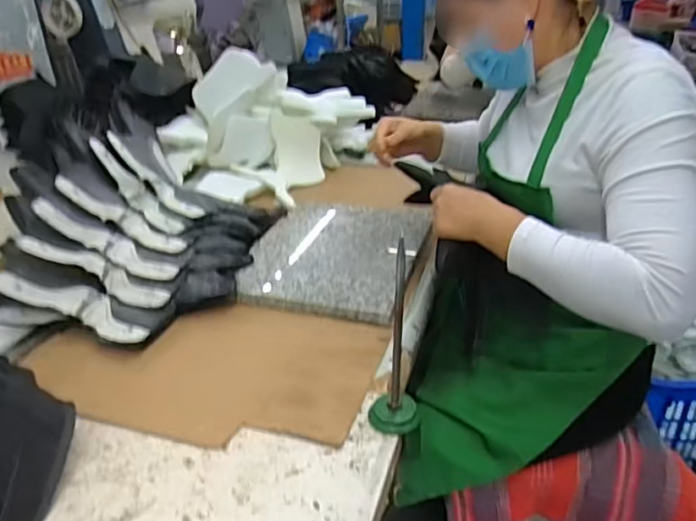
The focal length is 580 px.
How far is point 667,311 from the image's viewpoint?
0.61 meters

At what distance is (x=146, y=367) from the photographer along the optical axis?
2.573 ft

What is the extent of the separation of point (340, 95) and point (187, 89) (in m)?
0.38

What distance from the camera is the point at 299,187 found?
135.8 centimetres

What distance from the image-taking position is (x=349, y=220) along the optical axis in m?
1.14

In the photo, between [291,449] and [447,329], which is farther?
[447,329]

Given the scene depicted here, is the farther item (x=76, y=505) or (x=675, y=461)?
(x=675, y=461)

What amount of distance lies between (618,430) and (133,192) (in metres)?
0.89

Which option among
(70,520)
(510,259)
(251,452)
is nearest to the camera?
(70,520)

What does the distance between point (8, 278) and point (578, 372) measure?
822mm

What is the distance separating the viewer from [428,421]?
86.2cm

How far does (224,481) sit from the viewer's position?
2.013 feet

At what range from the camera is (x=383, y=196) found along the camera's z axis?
1299 mm

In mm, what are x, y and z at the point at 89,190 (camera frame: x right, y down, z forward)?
(-423, -114, 948)

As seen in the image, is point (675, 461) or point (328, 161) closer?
point (675, 461)

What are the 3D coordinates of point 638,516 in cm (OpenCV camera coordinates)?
(43.8, 38.6, 87.5)

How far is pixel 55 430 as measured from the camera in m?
0.61

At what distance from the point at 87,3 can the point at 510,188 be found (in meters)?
1.29

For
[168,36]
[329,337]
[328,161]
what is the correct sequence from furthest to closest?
[168,36], [328,161], [329,337]

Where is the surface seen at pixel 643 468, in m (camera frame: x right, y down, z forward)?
(0.441, 0.312, 0.866)

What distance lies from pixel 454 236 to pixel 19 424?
21.42 inches

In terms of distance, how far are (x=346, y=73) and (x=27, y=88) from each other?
86.2 centimetres

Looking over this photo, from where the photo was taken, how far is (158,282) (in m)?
0.88
